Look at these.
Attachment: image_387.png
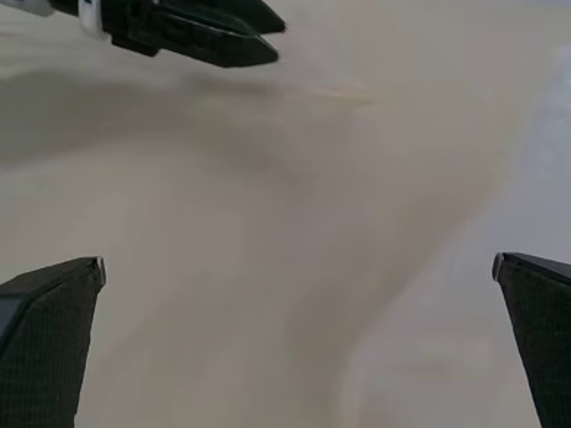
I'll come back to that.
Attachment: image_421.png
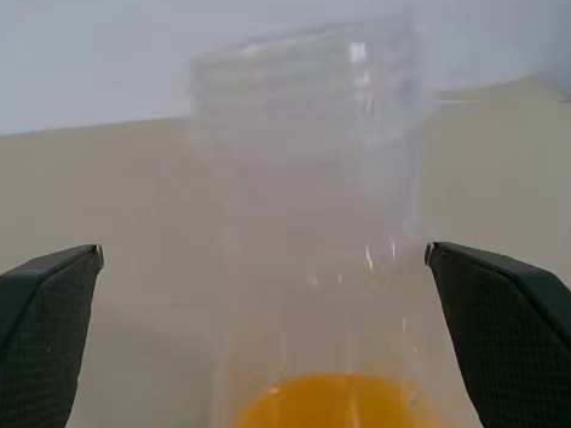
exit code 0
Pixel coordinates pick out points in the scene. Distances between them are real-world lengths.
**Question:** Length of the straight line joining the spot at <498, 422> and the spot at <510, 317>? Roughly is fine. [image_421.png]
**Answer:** 2 centimetres

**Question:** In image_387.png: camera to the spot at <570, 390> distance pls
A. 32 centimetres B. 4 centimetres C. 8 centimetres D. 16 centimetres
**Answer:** C

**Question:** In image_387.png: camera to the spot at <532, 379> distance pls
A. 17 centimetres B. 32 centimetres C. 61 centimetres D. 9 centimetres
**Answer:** D

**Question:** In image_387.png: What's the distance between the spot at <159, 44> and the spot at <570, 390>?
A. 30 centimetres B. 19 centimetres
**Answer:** A

